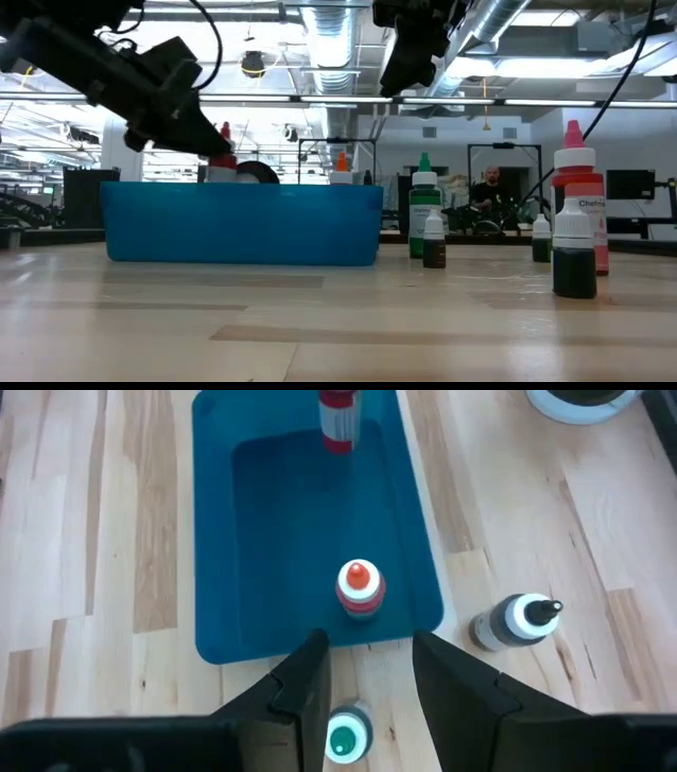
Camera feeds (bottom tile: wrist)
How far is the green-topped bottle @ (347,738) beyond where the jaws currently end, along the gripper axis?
6.0 centimetres.
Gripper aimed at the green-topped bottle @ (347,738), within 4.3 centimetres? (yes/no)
No.
